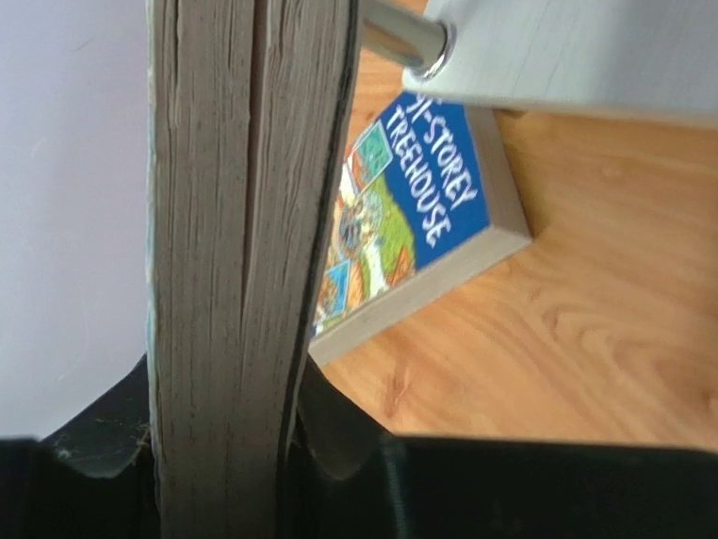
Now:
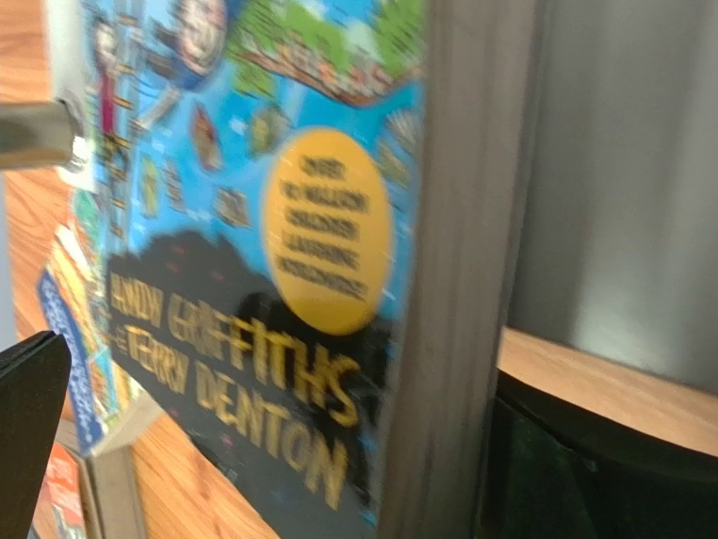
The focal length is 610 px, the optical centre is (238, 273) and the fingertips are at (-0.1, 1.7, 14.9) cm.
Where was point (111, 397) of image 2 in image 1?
[338, 301]
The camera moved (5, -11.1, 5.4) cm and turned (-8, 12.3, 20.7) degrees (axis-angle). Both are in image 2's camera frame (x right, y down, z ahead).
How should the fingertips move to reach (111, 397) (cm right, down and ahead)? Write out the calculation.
Match in image 1: (338, 301)
Lens distortion: small
With the camera's turn undone = (338, 301) rotated by (8, -12.3, -20.7) degrees = (197, 204)
Parallax in y = 204 − 397 = -193 px
Pixels from centre = 204 − 273 = -69 px
Depth = (focal length × move down − pixels from centre × move ahead) ÷ parallax = (610 × (-11.1) − (-69) × 5.4) ÷ (-193) = (-6771 − (-372.6)) ÷ (-193) = -6398.4 ÷ (-193) = 33.2 cm
Right of the camera = (x − centre x) × depth ÷ focal length = (111 − 238) × 33.2 ÷ 610 = -6.9 cm
Down from the camera = (y − centre y) × depth ÷ focal length = (397 − 273) × 33.2 ÷ 610 = 6.7 cm
From the fingertips = (right, down, depth) − fingertips = (-6.9, 6.7, 33.2) − (-0.1, 1.7, 14.9) = (-6.8, 5.0, 18.3) cm
Between the fingers? no
